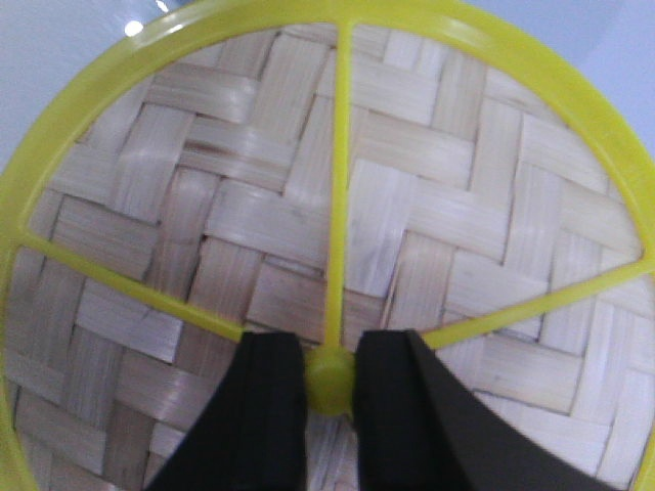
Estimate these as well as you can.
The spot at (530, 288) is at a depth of 13.7 centimetres.
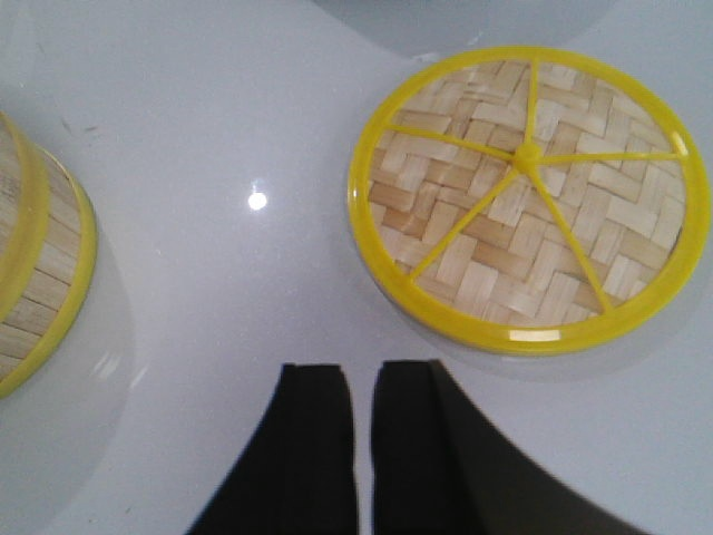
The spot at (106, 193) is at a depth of 40.8 centimetres.
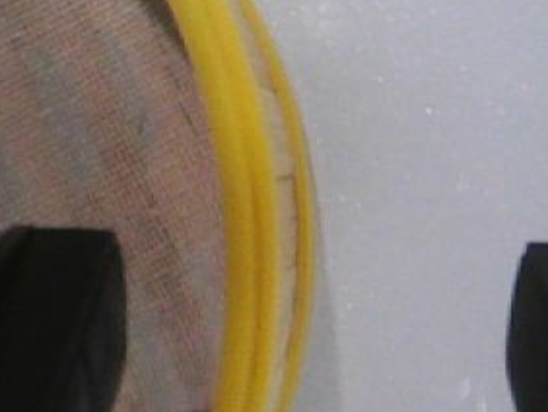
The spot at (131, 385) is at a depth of 19.9 centimetres.
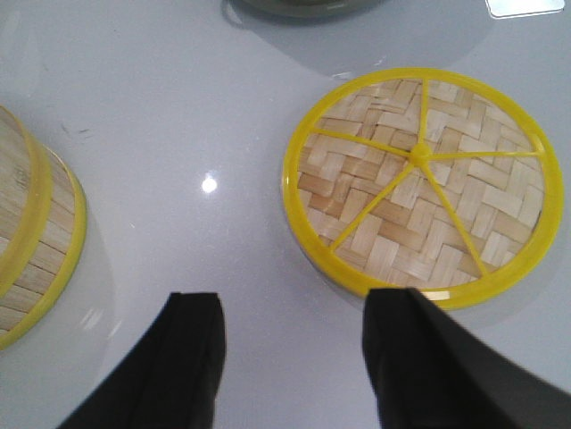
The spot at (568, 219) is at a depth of 35.6 centimetres.
